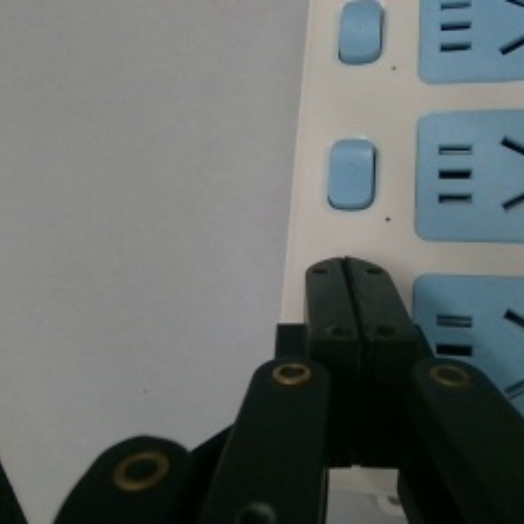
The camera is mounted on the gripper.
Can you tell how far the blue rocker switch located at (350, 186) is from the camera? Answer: 0.117 m
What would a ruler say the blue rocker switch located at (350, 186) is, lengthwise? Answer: 0.018 m
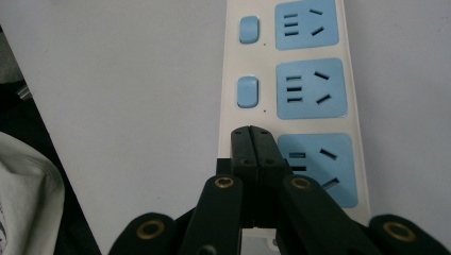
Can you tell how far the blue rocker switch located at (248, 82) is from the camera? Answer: 0.129 m
